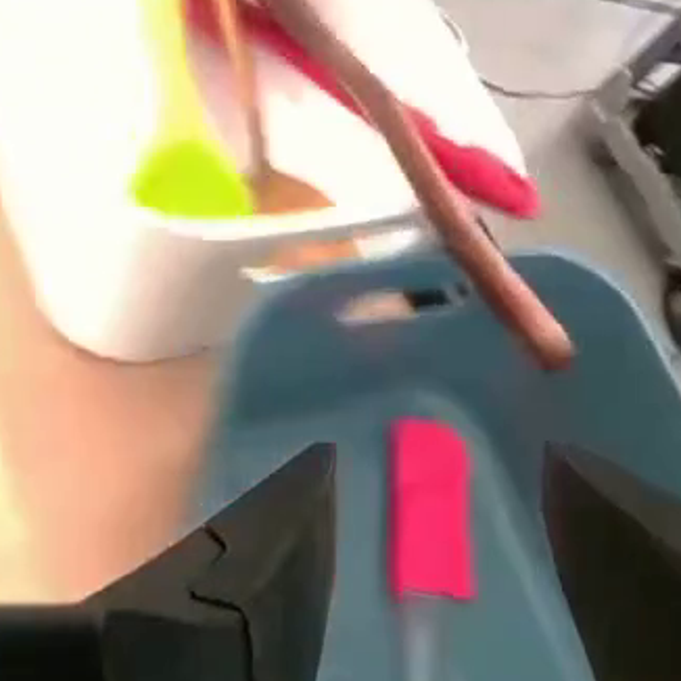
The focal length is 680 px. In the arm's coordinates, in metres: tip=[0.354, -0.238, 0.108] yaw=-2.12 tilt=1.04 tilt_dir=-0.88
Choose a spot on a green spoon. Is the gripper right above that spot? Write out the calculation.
Green spoon: pixel (191, 184)
Where the gripper would land: (228, 610)
Error right in the picture ≈ -0.039 m
Error up in the picture ≈ 0.115 m
Picture right, in the arm's axes = (cos(yaw), sin(yaw)) = (cos(-2.12), sin(-2.12)) = (-0.522, -0.853)
Picture up, in the arm's axes = (-sin(yaw), cos(yaw)) = (0.853, -0.522)
Move = error right * picture right + error up * picture up = -0.039 * (-0.522, -0.853) + 0.115 * (0.853, -0.522) = (0.118, -0.027) m
Goal = tip + move = (0.354, -0.238) + (0.118, -0.027) = (0.472, -0.265) m
Distance to move = sqrt(0.118^2 + (-0.027)^2) = 0.121 m
Lined up (within 0.02 m)? 0.121 >= 0.02, so no
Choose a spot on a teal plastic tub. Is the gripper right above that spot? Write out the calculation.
Teal plastic tub: pixel (324, 379)
Where the gripper would land: (228, 610)
Error right in the picture ≈ 0.015 m
Error up in the picture ≈ 0.065 m
Picture right, in the arm's axes = (cos(yaw), sin(yaw)) = (cos(-2.12), sin(-2.12)) = (-0.522, -0.853)
Picture up, in the arm's axes = (-sin(yaw), cos(yaw)) = (0.853, -0.522)
Move = error right * picture right + error up * picture up = 0.015 * (-0.522, -0.853) + 0.065 * (0.853, -0.522) = (0.048, -0.047) m
Goal = tip + move = (0.354, -0.238) + (0.048, -0.047) = (0.402, -0.285) m
Distance to move = sqrt(0.048^2 + (-0.047)^2) = 0.067 m
Lined up (within 0.02 m)? 0.067 >= 0.02, so no
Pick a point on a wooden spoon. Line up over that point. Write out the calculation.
Wooden spoon: pixel (283, 193)
Where the gripper would land: (228, 610)
Error right in the picture ≈ -0.007 m, after correcting for the viewing angle (in raw pixels, the point is right of the landing spot)
Error up in the picture ≈ 0.132 m
Picture right, in the arm's axes = (cos(yaw), sin(yaw)) = (cos(-2.12), sin(-2.12)) = (-0.522, -0.853)
Picture up, in the arm's axes = (-sin(yaw), cos(yaw)) = (0.853, -0.522)
Move = error right * picture right + error up * picture up = -0.007 * (-0.522, -0.853) + 0.132 * (0.853, -0.522) = (0.116, -0.063) m
Goal = tip + move = (0.354, -0.238) + (0.116, -0.063) = (0.470, -0.301) m
Distance to move = sqrt(0.116^2 + (-0.063)^2) = 0.132 m
Lined up before moving (within 0.02 m)? 0.132 >= 0.02, so no
